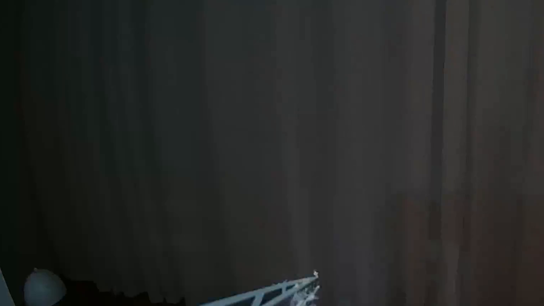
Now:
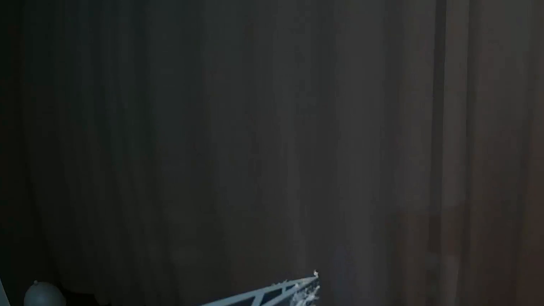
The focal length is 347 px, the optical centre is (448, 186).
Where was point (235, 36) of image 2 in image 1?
[234, 21]
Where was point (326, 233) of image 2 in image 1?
[326, 218]
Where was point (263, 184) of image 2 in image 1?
[263, 169]
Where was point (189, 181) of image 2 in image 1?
[189, 167]
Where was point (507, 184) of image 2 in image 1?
[507, 169]
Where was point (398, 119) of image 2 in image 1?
[397, 103]
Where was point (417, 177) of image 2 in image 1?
[417, 161]
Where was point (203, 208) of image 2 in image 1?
[203, 194]
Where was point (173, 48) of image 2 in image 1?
[172, 33]
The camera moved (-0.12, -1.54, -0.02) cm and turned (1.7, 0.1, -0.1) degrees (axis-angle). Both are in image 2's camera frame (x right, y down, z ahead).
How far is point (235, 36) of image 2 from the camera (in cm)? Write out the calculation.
Same point in image 1: (234, 21)
Lens distortion: too large to triangulate
Depth: about 94.7 cm
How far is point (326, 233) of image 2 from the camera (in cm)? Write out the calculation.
Same point in image 1: (326, 218)
Lens distortion: small
Corrected for the turn = (326, 218) rotated by (-1.7, -0.1, 0.1) degrees = (325, 228)
Parallax in y = 228 - 233 = -5 px, too small to triangulate
Depth: about 111.8 cm
